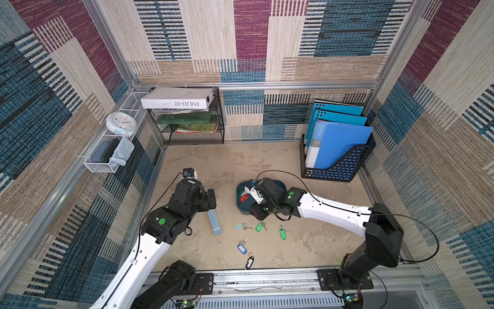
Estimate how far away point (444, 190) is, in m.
0.663
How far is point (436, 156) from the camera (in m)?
0.691
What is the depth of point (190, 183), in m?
0.532
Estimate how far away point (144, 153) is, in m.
1.071
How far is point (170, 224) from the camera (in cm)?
45.9
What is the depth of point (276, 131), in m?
1.218
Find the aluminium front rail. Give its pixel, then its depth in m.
(395, 287), 0.735 m
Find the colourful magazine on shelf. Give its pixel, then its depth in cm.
(199, 127), 102.2 cm
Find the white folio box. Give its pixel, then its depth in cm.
(184, 97), 83.2 cm
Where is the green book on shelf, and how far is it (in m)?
(200, 117), 1.026 m
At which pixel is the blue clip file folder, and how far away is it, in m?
(331, 141), 0.891 m
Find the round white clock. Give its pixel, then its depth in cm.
(121, 123), 76.3 cm
